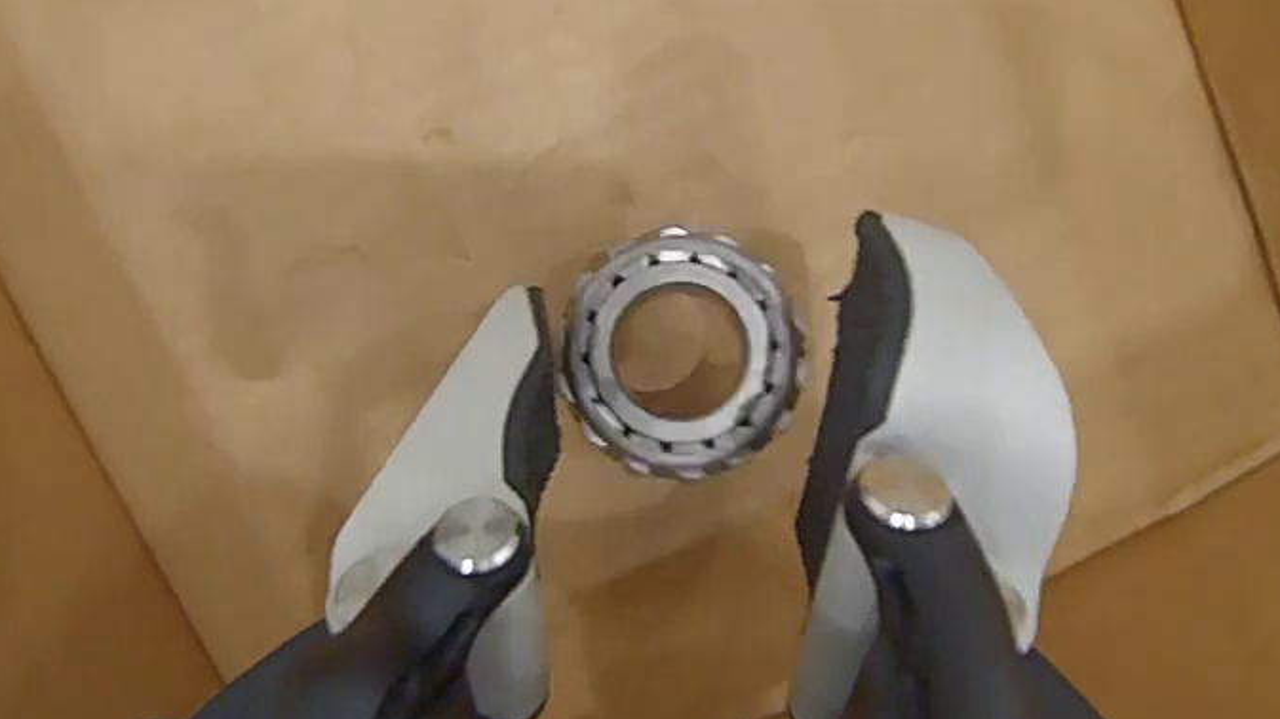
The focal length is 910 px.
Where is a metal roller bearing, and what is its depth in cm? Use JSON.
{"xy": [660, 446], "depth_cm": 13.7}
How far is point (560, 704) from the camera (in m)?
0.159
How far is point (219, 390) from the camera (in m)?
0.149
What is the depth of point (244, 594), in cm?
15.4
